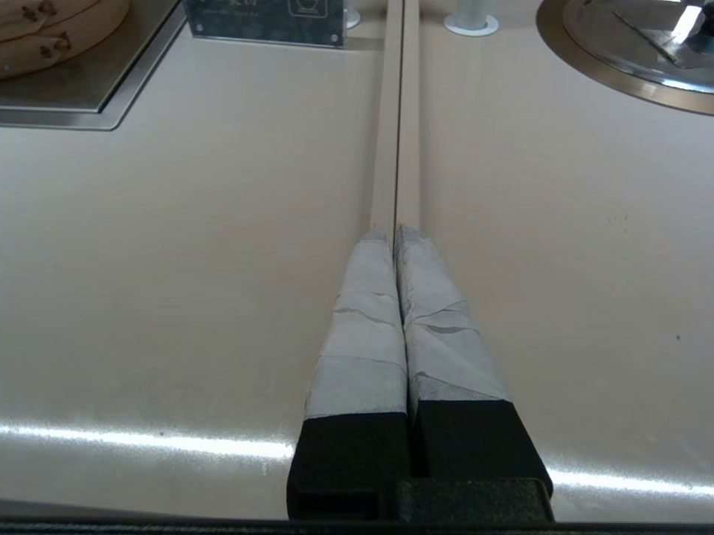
need distance the spot at pixel (681, 427) to the spot at pixel (158, 62)
Give it in millimeters.
Answer:
454 mm
Distance of the spot at pixel (79, 496) from the lens in millimeters?
Answer:
196 mm
Does the gap between the lens and the spot at pixel (681, 427) exceed 100 mm? Reply YES or NO.
Answer:
YES
depth from camera for the spot at pixel (298, 146)
Give it in millimeters.
Answer:
349 mm
Compute the depth of the spot at pixel (165, 496) in camera coordinates. Give it in millimeters.
Answer:
196 mm
